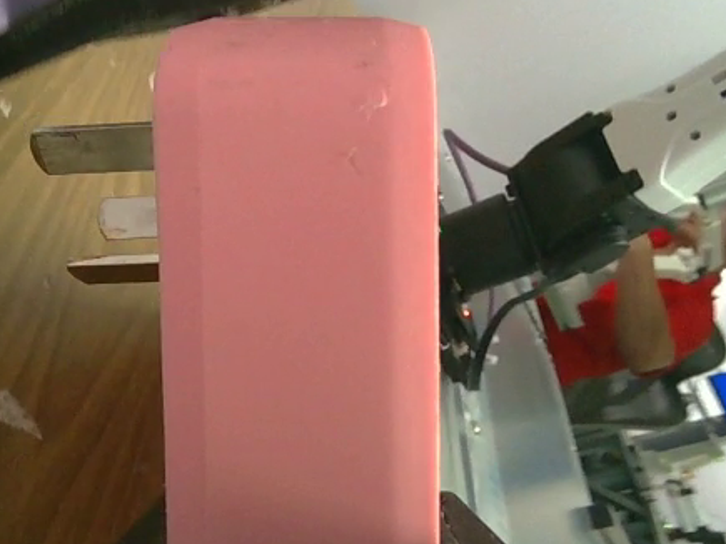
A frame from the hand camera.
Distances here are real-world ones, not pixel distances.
The Euclidean distance from the spot at pixel (309,346) to the spot at pixel (75,100) measures 13 centimetres.
The Euclidean distance from the spot at pixel (569,216) to the spot at pixel (317,237) measures 37 centimetres.
The Euclidean distance from the spot at pixel (127,64) to the spot at pixel (404,424) measures 17 centimetres.
The depth of the spot at pixel (569,216) is 42 centimetres.
In this image, the depth of the spot at pixel (317,237) is roughly 7 centimetres.
Along the viewing axis, the spot at pixel (127,64) lies beyond the spot at pixel (404,424) by 13 centimetres.
Of the spot at pixel (75,100) and the spot at pixel (309,346), the more remote from the camera is the spot at pixel (75,100).
